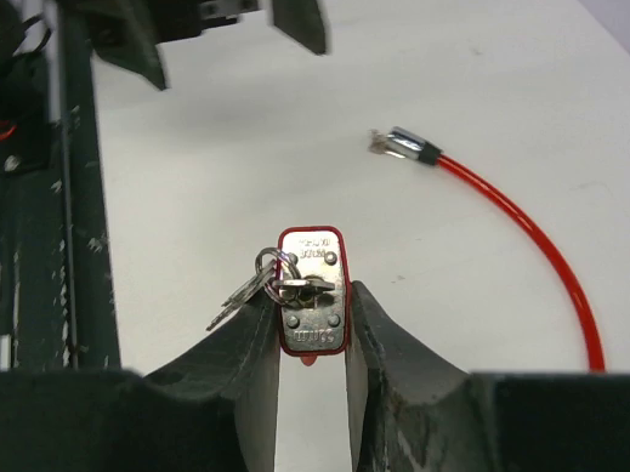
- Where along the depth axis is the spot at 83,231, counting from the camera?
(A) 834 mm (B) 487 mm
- (B) 487 mm
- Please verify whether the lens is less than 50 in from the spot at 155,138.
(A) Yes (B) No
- (A) Yes
